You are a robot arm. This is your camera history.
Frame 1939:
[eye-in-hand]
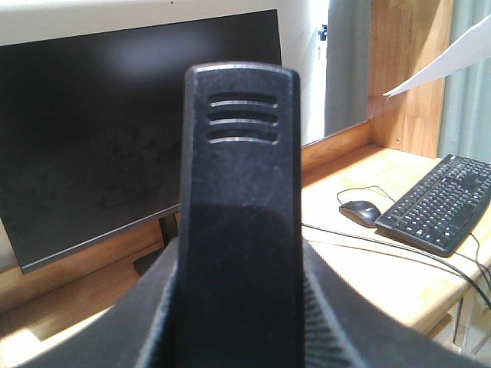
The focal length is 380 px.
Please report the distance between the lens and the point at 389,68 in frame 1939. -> Somewhere near 114 cm.
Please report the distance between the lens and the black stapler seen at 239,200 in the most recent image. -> The black stapler seen at 239,200 in the most recent image sits about 9 cm away.
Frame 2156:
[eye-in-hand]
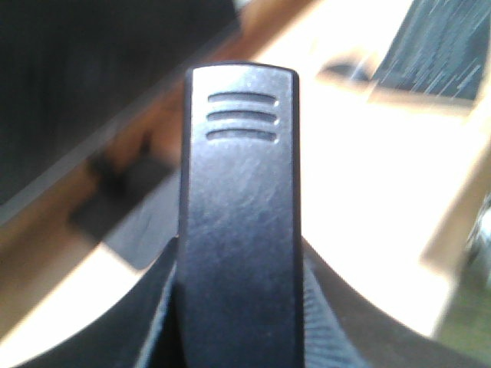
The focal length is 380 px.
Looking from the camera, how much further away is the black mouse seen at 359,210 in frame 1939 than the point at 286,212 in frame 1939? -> Around 76 cm, I think.
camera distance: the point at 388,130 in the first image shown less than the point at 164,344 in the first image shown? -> No.
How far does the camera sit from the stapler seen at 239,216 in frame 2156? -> The camera is 9 cm from the stapler seen at 239,216 in frame 2156.
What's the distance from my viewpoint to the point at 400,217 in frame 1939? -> 82 cm.
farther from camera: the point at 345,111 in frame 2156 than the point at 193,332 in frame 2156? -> Yes.
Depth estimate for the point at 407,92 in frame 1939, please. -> Close to 112 cm.
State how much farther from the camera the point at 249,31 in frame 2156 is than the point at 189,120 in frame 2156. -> Estimated 71 cm.
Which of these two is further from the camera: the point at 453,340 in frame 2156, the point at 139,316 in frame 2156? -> The point at 453,340 in frame 2156, by depth.
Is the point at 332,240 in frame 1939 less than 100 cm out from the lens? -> Yes.
